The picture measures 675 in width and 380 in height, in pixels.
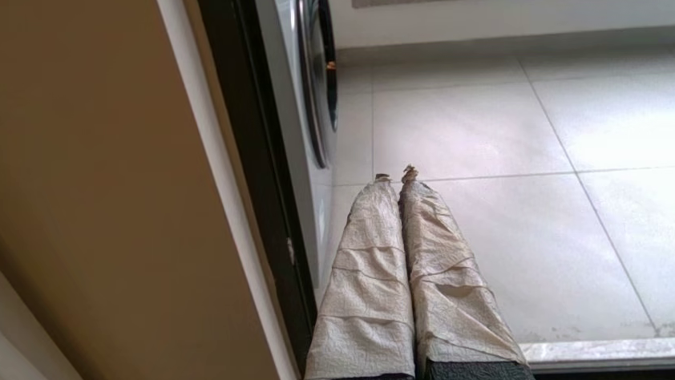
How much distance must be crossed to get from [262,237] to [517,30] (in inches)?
71.88

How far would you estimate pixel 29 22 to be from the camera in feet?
1.396

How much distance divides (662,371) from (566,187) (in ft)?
2.135

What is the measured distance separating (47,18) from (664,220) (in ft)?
4.910

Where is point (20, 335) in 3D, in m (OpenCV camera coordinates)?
(-0.365, 0.168, 0.599)

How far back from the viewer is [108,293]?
2.144ft

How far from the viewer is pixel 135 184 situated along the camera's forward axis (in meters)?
0.535

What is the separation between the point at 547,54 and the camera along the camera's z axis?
81.64 inches

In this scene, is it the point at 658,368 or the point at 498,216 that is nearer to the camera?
the point at 658,368

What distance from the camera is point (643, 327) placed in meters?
1.158

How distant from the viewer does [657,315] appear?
117.5cm

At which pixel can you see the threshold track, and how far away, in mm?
(664,369), 1000 mm

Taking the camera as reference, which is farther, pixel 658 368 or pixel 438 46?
pixel 438 46

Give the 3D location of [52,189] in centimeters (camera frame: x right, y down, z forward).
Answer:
(-28.9, 0.1, 54.0)

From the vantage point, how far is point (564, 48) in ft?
6.906

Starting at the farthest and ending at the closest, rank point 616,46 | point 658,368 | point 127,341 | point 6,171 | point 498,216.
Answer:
1. point 616,46
2. point 498,216
3. point 658,368
4. point 127,341
5. point 6,171

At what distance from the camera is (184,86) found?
462mm

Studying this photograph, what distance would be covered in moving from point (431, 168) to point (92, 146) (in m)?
1.289
